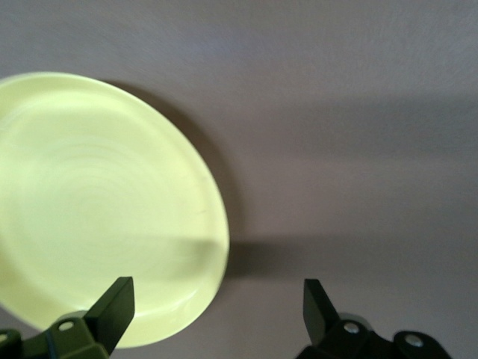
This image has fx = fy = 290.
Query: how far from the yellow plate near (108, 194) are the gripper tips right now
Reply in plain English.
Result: Something like 0.093 m.
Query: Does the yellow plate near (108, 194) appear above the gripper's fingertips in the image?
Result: Yes.
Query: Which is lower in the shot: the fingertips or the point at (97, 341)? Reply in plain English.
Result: The point at (97, 341) is lower in the shot.
